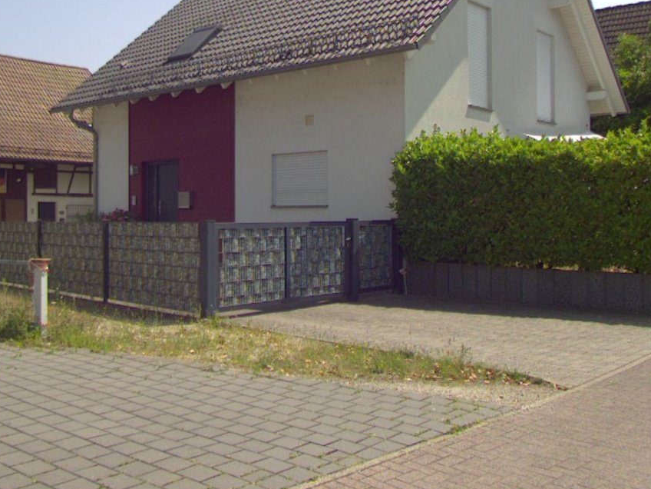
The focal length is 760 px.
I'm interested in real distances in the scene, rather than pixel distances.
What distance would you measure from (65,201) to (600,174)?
2388cm

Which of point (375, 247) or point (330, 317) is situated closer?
point (330, 317)

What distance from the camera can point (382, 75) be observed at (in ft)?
47.5

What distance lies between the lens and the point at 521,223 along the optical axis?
12776 mm

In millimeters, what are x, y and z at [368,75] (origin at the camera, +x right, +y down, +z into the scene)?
(786, -3095, 14674)

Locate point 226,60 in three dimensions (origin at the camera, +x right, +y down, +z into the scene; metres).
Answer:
(-2.15, -3.85, 16.34)

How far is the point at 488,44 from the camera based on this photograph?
55.6 feet

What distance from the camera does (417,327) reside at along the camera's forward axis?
9.96m

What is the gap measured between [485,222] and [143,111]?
944 cm

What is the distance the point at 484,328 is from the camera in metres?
9.87

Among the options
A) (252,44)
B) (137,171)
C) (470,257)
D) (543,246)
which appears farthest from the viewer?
(137,171)

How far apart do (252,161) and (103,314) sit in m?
6.56

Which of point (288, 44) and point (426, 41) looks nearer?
point (426, 41)

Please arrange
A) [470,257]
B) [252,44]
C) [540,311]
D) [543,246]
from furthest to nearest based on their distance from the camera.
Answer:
[252,44], [470,257], [543,246], [540,311]

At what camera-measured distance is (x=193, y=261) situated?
412 inches

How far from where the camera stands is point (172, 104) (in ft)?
58.8

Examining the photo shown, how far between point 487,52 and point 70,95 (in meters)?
10.7

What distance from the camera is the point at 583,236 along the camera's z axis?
12.2 metres

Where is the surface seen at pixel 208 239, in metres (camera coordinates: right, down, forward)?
(-1.60, -0.06, 10.28)

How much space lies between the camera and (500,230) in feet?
42.7

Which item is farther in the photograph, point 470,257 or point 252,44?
point 252,44

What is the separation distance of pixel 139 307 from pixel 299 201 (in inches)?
219

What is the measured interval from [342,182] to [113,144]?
7412 millimetres
